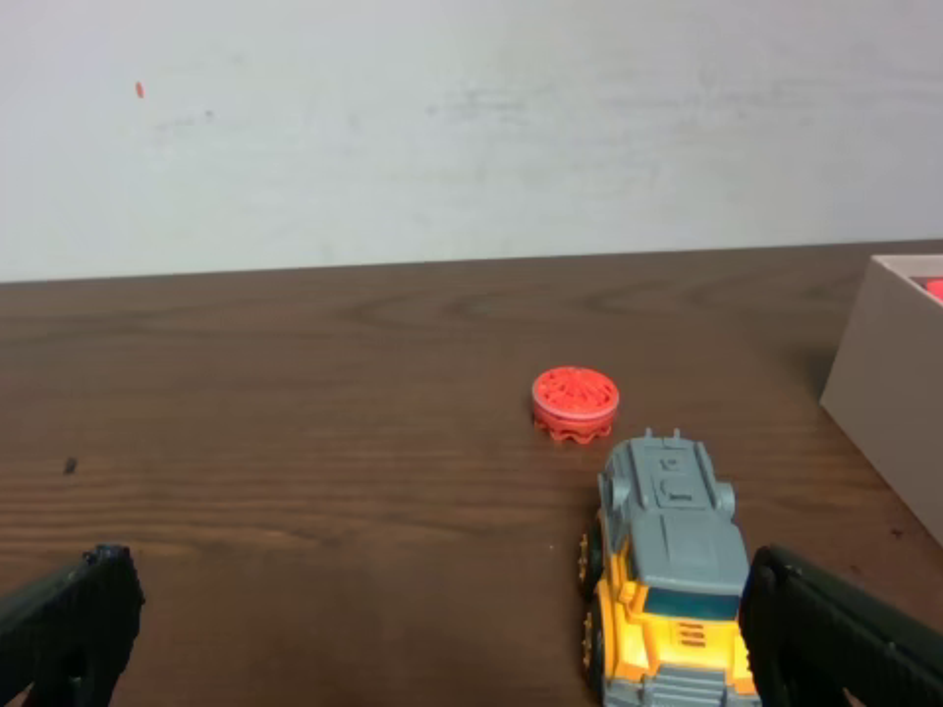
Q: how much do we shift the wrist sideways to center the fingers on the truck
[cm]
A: 8.3 right
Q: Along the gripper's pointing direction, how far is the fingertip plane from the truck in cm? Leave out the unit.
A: 10.1
